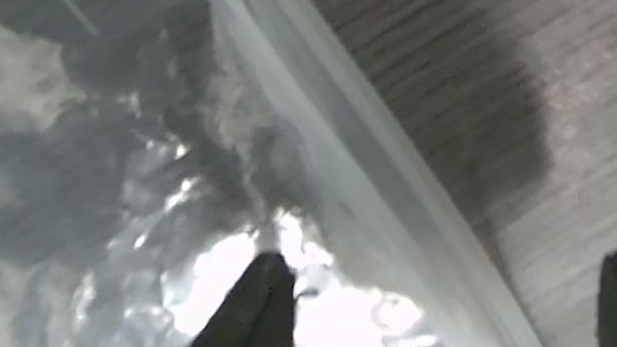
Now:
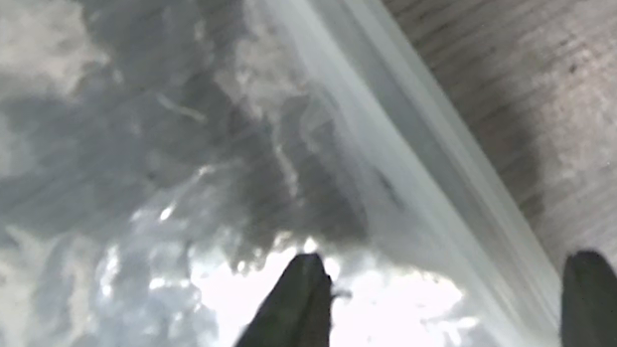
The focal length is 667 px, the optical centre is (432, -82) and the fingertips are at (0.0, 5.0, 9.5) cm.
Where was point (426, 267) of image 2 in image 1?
[386, 288]
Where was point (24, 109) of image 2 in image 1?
[4, 145]
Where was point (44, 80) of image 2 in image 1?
[24, 116]
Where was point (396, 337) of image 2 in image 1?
out of view
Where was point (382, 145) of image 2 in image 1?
[342, 174]
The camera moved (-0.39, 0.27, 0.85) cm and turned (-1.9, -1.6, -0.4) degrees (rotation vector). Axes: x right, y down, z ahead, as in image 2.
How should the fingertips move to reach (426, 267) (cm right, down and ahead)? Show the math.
In image 1: (386, 288)
Lens distortion: small
With the camera's turn undone = (386, 288) rotated by (1.9, 1.6, 0.4) degrees = (403, 259)
Parallax in x = 403 - 426 = -23 px
Pixels from centre = 403 - 432 = -29 px
Depth = (focal length * move right - pixels from centre * move ahead) / parallax = (667 * (-0.39) - (-29) * 0.85) / (-23) = (-260.13 - (-24.65)) / (-23) = -235.48 / (-23) = 10.2 cm
Right of the camera: about -0.1 cm
Down from the camera: about 5.0 cm
From the fingertips = (right, down, depth) - fingertips = (-0.1, 5.0, 10.2) - (0.0, 5.0, 9.5) = (-0.1, 0.0, 0.7) cm
Between the fingers? maybe
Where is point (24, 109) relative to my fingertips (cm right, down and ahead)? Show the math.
In image 1: (4, 145)
Lens distortion: small, but non-square pixels can throw off triangulation
Estimated depth: about 9.4 cm
Right of the camera: about -5.8 cm
Down from the camera: about 2.5 cm
From the fingertips = (right, down, depth) - fingertips = (-5.8, 2.5, 9.4) - (0.0, 5.0, 9.5) = (-5.8, -2.5, -0.1) cm
Between the fingers? no
